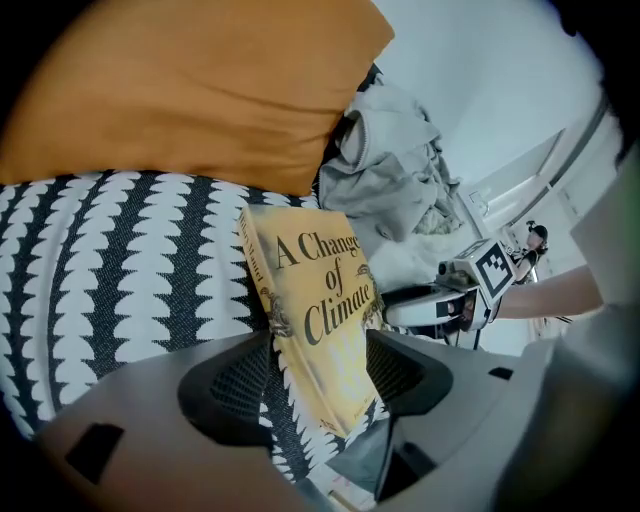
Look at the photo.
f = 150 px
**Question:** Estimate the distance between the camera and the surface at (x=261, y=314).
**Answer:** The depth is 12.7 centimetres.

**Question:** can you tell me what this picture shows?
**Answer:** a gripper's dark-tipped jaws are on either side of a yellow book called 'a change of climate', lying on black and white fabric near an orange cushion and a crumpled grey cloth, with someone's arm and another device off to the right.

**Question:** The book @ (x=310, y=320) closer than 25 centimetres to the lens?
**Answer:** Yes.

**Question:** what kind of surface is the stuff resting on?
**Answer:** it's on black and white patterned fabric, with a light-coloured wall behind.

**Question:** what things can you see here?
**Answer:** a book, a cushion, some patterned fabric, a crumpled grey cloth, and a gripper with a black and white marker on another device.

